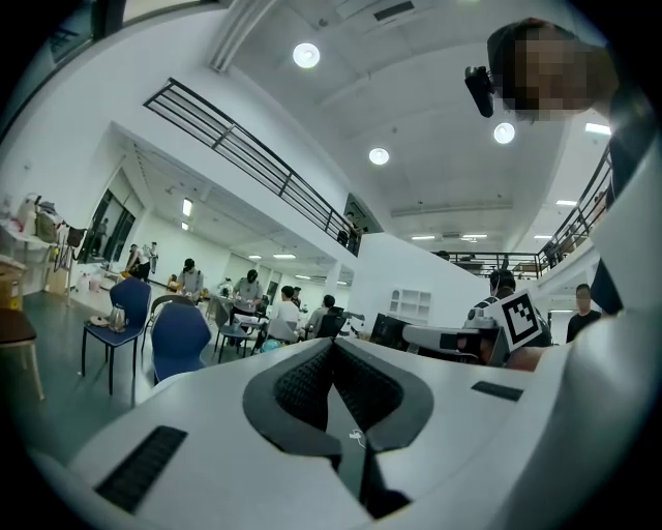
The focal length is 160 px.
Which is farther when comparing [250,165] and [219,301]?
[250,165]

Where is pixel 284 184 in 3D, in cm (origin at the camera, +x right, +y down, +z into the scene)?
(-113.1, -188.8, 337.8)

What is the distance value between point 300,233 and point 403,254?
3.123 meters

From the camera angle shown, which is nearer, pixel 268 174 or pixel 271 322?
pixel 271 322

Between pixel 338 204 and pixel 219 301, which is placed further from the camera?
pixel 338 204

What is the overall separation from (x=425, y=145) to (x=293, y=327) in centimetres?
643.8

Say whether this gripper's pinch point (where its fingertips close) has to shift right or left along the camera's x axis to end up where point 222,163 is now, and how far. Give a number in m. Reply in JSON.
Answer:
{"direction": "left", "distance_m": 1.960}

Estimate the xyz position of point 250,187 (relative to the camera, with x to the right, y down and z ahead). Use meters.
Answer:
(-1.572, -1.472, 2.624)

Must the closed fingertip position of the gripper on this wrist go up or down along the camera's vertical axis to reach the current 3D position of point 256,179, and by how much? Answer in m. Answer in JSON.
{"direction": "up", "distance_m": 1.775}

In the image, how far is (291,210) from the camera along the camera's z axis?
339.3cm

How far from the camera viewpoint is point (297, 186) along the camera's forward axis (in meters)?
3.574

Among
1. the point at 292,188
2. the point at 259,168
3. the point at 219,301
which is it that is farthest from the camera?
the point at 292,188

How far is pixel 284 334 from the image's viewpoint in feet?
7.073

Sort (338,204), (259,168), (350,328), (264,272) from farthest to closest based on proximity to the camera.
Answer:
(264,272)
(338,204)
(350,328)
(259,168)

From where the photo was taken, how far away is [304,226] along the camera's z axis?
3714 millimetres

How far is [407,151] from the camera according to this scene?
443.7 cm

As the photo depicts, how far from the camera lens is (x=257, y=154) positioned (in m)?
2.825

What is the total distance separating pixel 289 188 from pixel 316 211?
1.034 m

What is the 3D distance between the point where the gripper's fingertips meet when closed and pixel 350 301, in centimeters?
508.5

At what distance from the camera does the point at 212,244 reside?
6.204 meters

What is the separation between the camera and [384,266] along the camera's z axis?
4.769 m

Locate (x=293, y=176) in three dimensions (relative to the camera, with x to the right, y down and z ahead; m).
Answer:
(-1.009, -2.248, 3.618)

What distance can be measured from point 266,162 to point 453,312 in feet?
18.834

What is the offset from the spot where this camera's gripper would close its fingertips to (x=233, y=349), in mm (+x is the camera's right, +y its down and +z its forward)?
(-1813, 1490, 2239)

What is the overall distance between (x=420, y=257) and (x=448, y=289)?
1.203 meters

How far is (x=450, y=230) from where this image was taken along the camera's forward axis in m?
7.468

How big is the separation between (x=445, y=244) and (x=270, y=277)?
10.291 m
